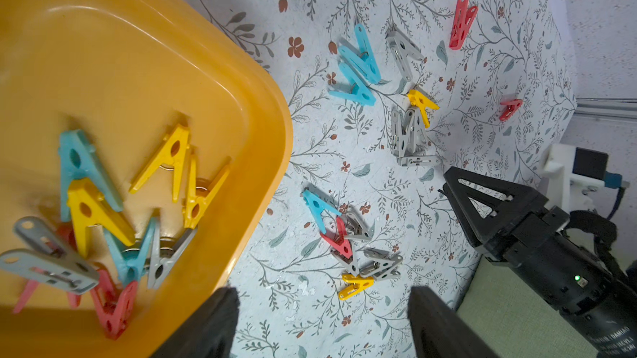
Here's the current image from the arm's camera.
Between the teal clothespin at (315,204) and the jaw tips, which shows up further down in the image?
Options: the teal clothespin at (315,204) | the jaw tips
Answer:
the jaw tips
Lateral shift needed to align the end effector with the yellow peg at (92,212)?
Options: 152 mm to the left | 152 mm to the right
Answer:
152 mm to the left
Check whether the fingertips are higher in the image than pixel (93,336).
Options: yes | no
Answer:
yes
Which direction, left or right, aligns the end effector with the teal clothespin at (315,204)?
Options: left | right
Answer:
left
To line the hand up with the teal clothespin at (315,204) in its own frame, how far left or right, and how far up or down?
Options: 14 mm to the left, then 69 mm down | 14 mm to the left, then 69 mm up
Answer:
14 mm to the left, then 69 mm down
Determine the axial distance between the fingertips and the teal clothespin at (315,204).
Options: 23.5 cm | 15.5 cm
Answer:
15.5 cm
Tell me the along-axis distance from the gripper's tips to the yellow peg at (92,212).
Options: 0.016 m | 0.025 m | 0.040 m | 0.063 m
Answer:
0.063 m
